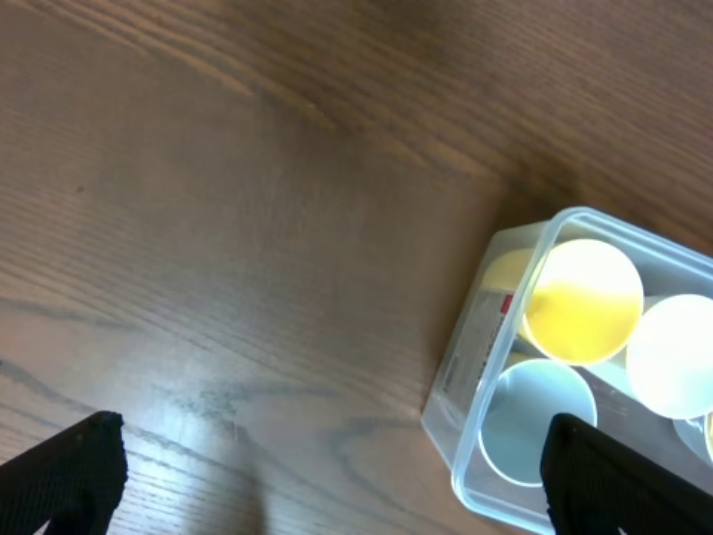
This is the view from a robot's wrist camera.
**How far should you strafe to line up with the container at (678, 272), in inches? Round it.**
9 in to the right

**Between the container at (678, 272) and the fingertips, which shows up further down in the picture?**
the fingertips

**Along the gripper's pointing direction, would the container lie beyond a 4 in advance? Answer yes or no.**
yes

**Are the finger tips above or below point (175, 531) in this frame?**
above

